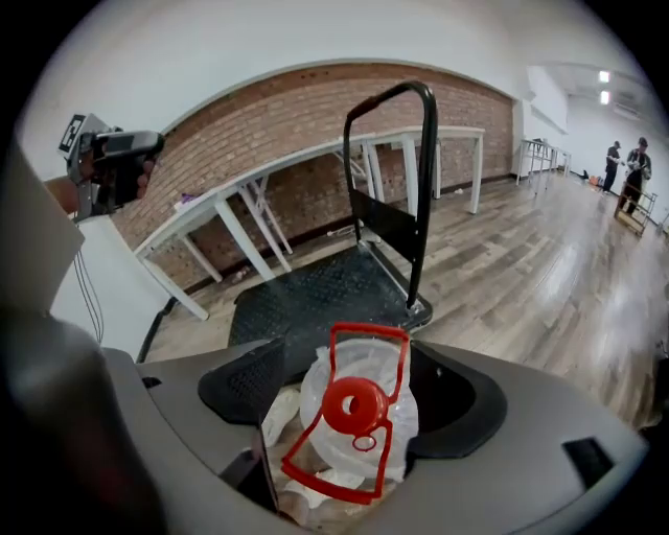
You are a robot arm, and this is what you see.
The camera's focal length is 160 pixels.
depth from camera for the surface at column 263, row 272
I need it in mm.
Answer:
The camera is 957 millimetres from the surface at column 263, row 272.
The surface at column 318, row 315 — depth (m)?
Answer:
Maybe 0.643 metres.
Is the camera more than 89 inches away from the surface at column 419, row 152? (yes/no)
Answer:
no
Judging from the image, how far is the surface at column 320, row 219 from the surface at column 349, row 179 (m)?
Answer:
Close to 0.825 metres.
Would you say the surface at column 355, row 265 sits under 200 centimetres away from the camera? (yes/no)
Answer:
yes
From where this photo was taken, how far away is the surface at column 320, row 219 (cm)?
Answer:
Close to 144.9 centimetres.
